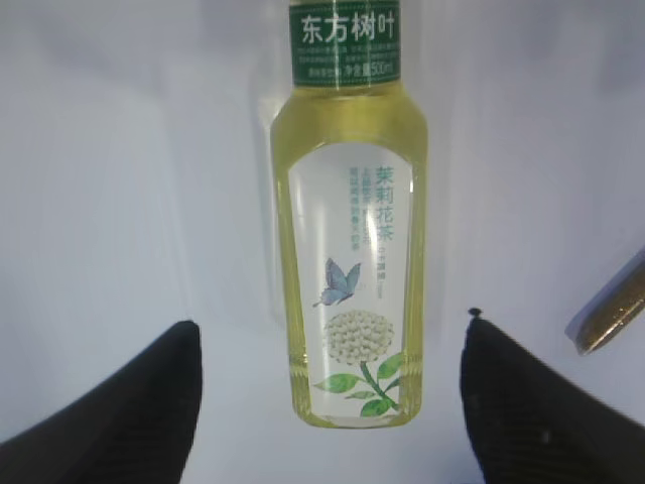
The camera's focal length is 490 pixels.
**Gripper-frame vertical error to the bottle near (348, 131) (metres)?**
The TCP, moving up or down in the end effector's frame to center on the bottle near (348, 131), needs to go 0.042 m up.

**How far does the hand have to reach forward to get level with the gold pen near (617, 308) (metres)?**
The gripper's remaining advance to be level with the gold pen near (617, 308) is 0.119 m.

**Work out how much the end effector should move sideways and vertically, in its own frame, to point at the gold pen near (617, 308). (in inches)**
To center the gold pen near (617, 308) on the tool axis, the gripper moves 5.7 in right and 2.2 in down.

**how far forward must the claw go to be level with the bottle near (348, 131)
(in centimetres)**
The fingertips would draw even with the bottle near (348, 131) after a forward move of 6.8 cm.

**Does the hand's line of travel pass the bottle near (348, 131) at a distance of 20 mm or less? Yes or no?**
No

